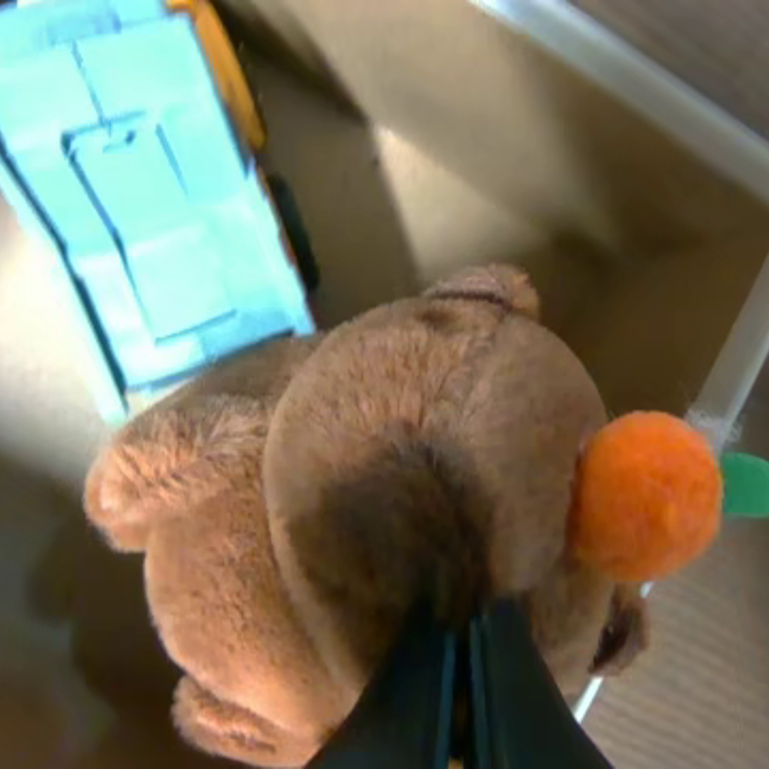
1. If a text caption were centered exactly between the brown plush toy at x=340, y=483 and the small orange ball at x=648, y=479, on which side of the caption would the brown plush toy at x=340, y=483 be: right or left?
Left.
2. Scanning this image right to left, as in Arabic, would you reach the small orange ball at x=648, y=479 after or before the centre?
Before.
